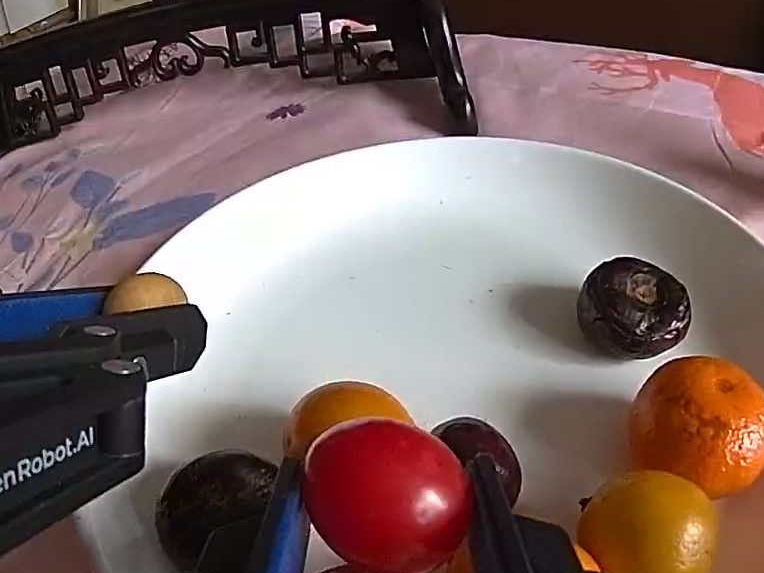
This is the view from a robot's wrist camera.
Determine whether the red tomato-like fruit near (386, 489) is wider than 3 inches. Return a boolean.
Answer: false
The white plate near (425, 268) from the red tomato-like fruit near (386, 489), distance?
Answer: 6.5 inches
What's the camera depth reading for the red tomato-like fruit near (386, 489)?
Answer: 3.9 inches
